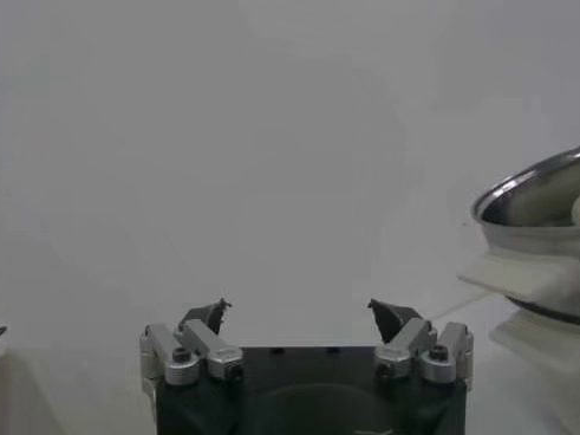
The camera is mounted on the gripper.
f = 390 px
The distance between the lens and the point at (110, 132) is 0.572m.
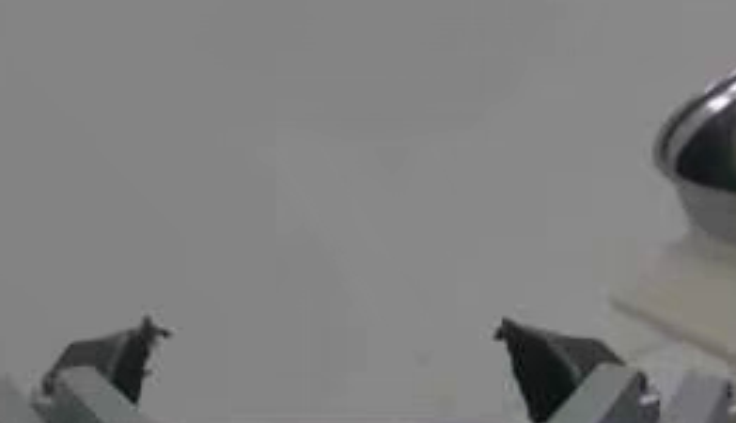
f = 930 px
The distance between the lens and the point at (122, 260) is 0.631m.
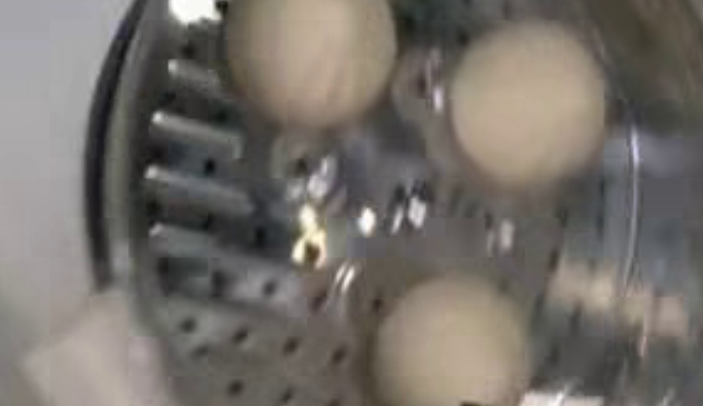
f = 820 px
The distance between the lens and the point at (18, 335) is 0.456m.
